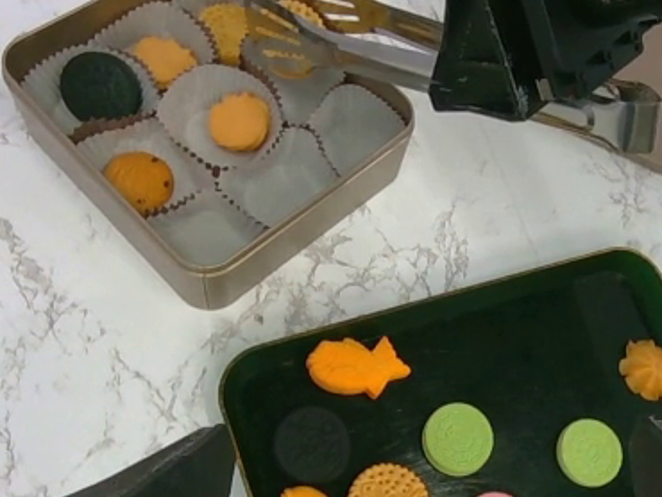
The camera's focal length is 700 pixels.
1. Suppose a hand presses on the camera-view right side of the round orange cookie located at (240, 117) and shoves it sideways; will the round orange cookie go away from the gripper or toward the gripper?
Away from the gripper.
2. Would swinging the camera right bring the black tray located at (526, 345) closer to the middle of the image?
Yes.
